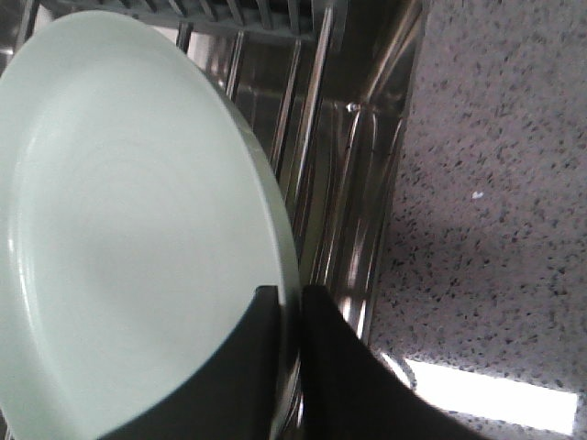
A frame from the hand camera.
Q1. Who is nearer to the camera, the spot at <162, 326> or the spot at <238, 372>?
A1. The spot at <238, 372>.

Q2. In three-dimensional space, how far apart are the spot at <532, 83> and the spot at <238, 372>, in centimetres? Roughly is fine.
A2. 17 cm.

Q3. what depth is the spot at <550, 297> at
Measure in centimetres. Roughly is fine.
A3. 18 cm.

